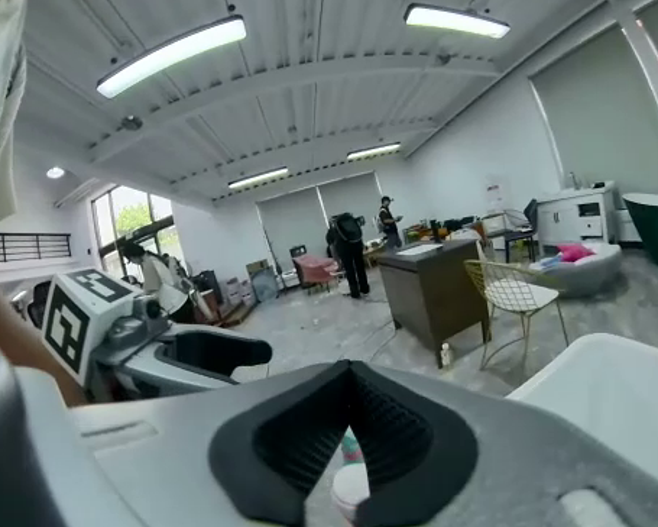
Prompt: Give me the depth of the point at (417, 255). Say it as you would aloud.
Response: One hundred thirty-three centimetres.

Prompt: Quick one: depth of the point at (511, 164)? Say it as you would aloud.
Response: Two hundred fifty-seven centimetres.

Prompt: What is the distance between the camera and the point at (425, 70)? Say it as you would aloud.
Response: One hundred eighty-seven centimetres.

